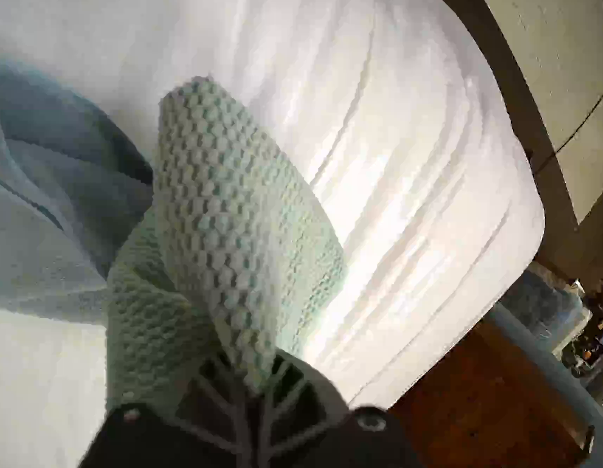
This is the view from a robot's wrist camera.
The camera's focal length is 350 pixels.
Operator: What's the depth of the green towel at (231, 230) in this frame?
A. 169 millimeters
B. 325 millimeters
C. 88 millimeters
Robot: C.
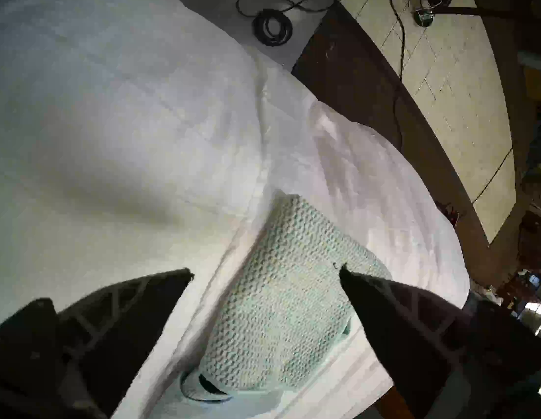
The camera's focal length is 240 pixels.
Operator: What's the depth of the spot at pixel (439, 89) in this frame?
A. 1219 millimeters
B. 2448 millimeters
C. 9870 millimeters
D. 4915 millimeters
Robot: A.
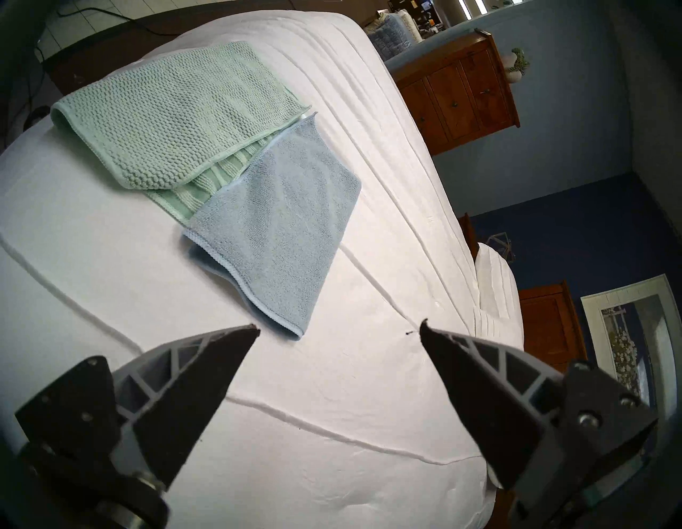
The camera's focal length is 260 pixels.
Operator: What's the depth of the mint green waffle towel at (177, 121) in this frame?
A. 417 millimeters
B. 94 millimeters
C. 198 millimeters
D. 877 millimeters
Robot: C.
